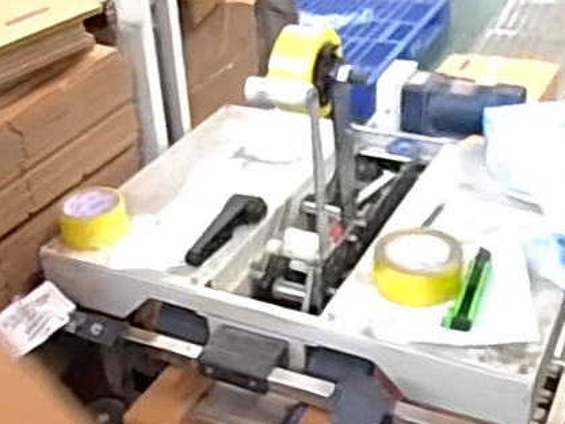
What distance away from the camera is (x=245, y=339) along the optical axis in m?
1.048

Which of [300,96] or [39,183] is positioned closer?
[300,96]

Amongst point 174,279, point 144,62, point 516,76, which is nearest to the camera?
point 174,279

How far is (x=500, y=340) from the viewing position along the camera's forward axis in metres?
0.970

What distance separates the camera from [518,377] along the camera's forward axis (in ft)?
3.027

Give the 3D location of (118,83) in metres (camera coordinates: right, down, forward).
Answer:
(-0.254, -0.199, 1.299)

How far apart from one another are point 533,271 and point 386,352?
8.77 inches

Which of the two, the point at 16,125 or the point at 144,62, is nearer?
the point at 16,125

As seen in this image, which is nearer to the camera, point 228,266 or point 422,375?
point 422,375

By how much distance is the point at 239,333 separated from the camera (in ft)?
3.470

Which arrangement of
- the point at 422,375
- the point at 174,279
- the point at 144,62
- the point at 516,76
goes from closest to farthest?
the point at 422,375
the point at 174,279
the point at 144,62
the point at 516,76

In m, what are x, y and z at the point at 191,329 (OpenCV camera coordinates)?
(-0.124, 0.161, 1.149)

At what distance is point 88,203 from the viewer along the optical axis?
119.7cm

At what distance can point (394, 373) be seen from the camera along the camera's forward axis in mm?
998

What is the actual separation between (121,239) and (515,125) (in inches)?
24.75

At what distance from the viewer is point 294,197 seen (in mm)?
1258

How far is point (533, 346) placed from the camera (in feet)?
3.115

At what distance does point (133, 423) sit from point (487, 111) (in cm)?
73.4

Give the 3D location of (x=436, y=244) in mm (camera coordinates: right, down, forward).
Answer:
(193, 41, 1058)

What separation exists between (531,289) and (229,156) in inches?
21.67

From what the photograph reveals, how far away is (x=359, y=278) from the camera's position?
3.599ft

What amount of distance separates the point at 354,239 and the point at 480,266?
188 mm

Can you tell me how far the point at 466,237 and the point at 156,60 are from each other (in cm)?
58.3
